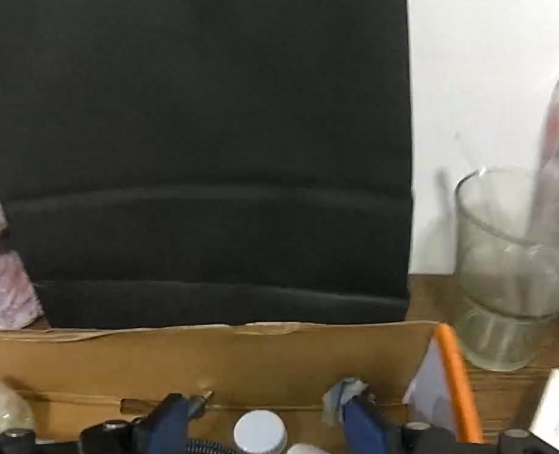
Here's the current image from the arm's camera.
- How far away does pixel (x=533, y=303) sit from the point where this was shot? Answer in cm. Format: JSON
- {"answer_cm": 22}
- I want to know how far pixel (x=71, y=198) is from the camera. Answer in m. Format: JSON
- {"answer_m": 0.25}
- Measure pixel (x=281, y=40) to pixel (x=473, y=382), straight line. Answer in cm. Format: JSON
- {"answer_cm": 23}
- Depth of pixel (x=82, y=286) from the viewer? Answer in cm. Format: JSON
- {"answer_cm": 29}
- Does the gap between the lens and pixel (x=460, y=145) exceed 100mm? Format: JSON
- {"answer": true}
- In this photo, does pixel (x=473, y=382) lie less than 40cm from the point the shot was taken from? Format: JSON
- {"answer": true}
